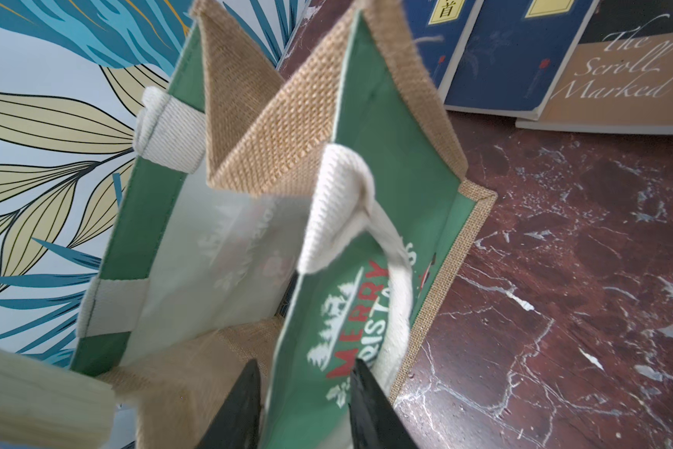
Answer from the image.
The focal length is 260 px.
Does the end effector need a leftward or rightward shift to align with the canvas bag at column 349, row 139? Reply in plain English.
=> Measured against the claw, the canvas bag at column 349, row 139 lies right.
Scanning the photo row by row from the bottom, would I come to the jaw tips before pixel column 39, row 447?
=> No.
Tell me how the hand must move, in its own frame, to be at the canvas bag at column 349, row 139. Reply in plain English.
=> Measured from the fingertips in the tool frame, the canvas bag at column 349, row 139 lies 0.5 inches to the right, 2.9 inches up and 0.6 inches forward.
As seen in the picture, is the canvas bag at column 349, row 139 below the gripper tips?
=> No.
